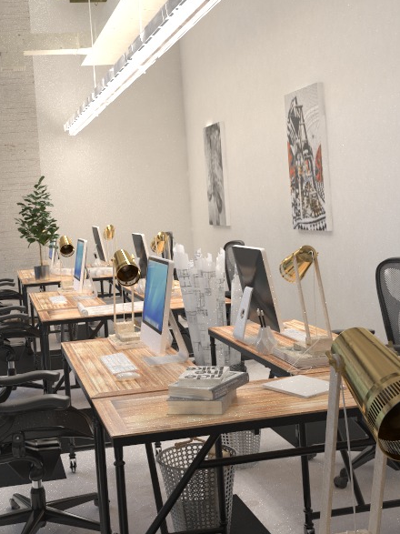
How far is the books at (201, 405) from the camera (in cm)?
292.4
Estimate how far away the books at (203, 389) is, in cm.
293.0
